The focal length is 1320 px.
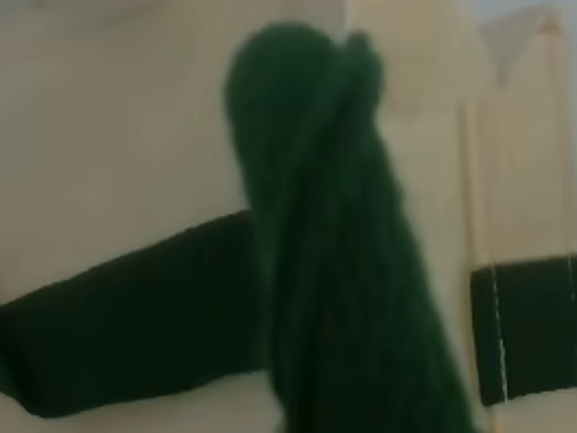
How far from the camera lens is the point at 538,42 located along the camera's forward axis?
1.700 feet

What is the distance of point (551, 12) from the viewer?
1.728ft

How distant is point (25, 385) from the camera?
15.82 inches

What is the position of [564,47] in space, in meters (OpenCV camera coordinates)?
(0.110, -0.067, 0.523)

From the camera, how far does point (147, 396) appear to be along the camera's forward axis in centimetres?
39.4

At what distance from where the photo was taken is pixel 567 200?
0.502 meters

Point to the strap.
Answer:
(368, 370)

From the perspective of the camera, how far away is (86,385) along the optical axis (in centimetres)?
39.7

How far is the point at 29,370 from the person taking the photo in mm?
400

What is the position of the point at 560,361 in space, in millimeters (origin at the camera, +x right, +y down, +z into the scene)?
(100, 54, 481)

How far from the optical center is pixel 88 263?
0.409 metres
